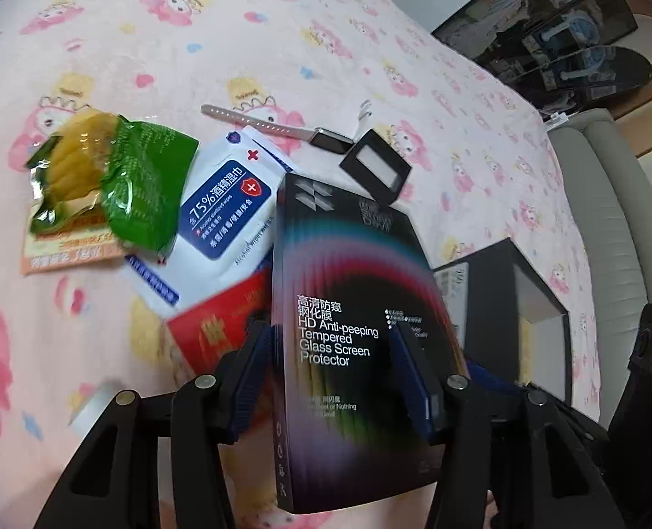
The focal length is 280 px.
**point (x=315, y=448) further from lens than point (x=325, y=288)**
no

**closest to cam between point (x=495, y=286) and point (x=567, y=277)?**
point (x=495, y=286)

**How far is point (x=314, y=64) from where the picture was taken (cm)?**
approximately 29.2 cm

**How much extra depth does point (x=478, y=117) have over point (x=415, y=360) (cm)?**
approximately 55.3 cm

